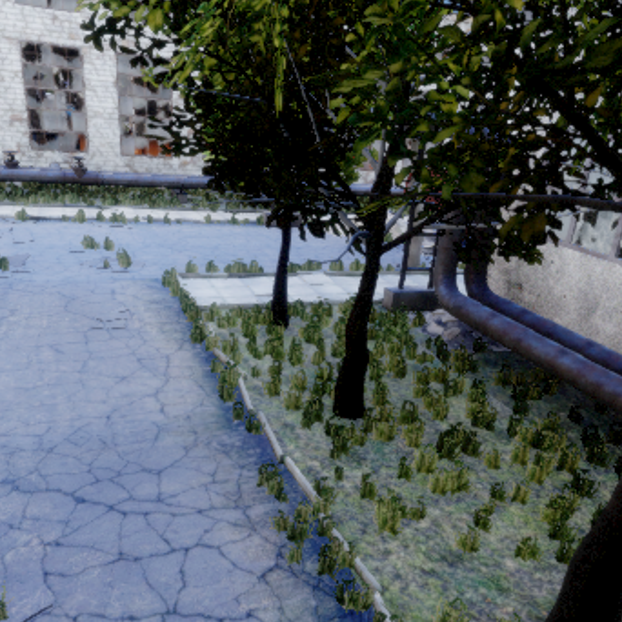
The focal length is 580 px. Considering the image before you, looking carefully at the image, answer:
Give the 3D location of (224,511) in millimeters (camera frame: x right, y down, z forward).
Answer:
(-1171, 2772, 7708)

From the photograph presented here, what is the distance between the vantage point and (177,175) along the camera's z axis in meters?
32.3

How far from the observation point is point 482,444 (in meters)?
9.98

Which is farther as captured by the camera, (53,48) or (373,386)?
(53,48)

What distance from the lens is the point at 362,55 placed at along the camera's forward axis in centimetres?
729

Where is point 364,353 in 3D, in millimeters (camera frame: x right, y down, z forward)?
(965, 813, 10279)

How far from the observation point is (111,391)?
1079 cm

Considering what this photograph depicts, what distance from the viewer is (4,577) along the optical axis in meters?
6.33

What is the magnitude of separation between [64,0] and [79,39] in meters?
18.4

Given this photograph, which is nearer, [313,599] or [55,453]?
[313,599]

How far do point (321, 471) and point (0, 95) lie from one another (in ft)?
99.7

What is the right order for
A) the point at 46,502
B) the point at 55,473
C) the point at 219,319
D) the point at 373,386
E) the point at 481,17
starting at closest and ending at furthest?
the point at 481,17
the point at 46,502
the point at 55,473
the point at 373,386
the point at 219,319

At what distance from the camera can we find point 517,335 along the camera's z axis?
39.9 feet

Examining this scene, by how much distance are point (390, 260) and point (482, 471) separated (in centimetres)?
1465

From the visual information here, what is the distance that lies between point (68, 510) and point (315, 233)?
5.06 meters

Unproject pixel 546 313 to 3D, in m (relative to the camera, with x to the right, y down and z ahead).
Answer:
(5.83, 0.14, 14.27)

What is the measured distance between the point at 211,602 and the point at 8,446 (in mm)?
4544

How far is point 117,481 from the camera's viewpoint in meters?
8.20

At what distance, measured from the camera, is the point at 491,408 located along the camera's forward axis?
34.9ft

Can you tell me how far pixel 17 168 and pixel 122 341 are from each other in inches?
806

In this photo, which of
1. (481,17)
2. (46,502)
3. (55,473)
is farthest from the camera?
(55,473)

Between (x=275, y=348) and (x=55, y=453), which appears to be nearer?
(x=55, y=453)

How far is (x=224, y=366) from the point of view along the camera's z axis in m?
12.3
